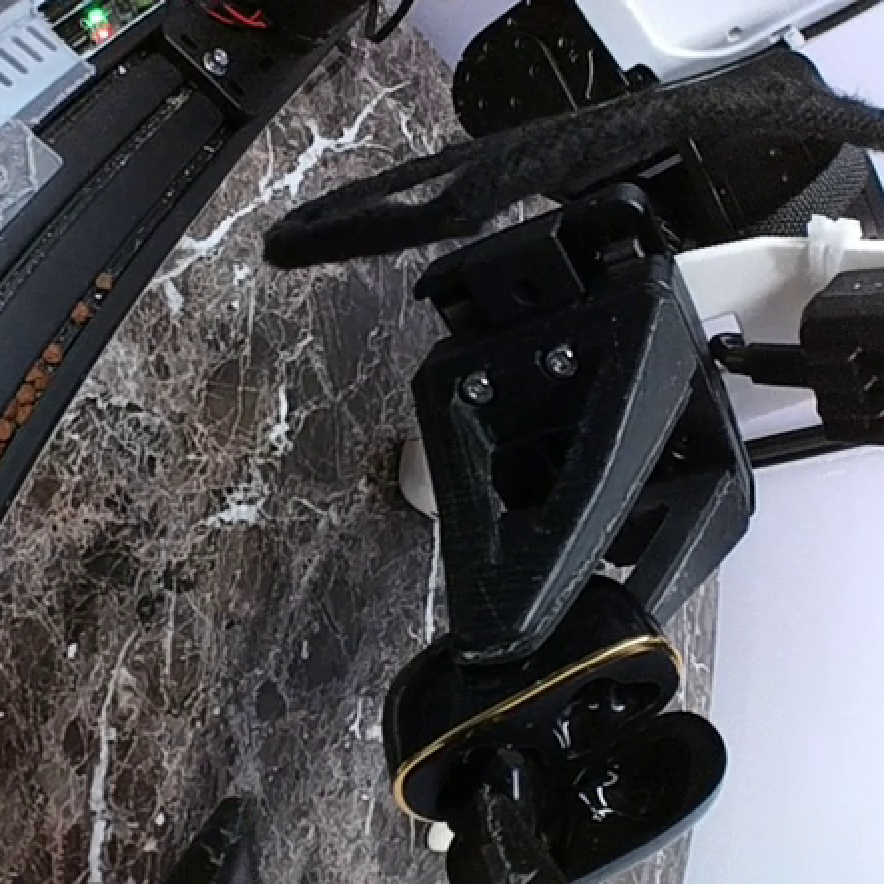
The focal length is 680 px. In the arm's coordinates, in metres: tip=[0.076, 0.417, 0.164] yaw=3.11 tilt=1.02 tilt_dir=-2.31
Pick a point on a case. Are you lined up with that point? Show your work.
Case: pixel (541, 707)
Spot straight below the gripper: (22, 724)
Offset right in the picture ≈ 0.020 m
Offset up in the picture ≈ 0.018 m
Picture right, in the arm's axes = (cos(yaw), sin(yaw)) = (cos(3.11), sin(3.11)) = (-1.000, 0.032)
Picture up, in the arm's axes = (-sin(yaw), cos(yaw)) = (-0.032, -1.000)
Move = offset right × picture right + offset up × picture up = 0.020 × (-1.000, 0.032) + 0.018 × (-0.032, -1.000) = (-0.021, -0.017) m
New position = tip + move = (0.076, 0.417) + (-0.021, -0.017) = (0.055, 0.400) m
Length of the move = √((-0.021)² + (-0.017)²) = 0.027 m
Lined up (within 0.02 m)? 0.027 ≥ 0.02, so no
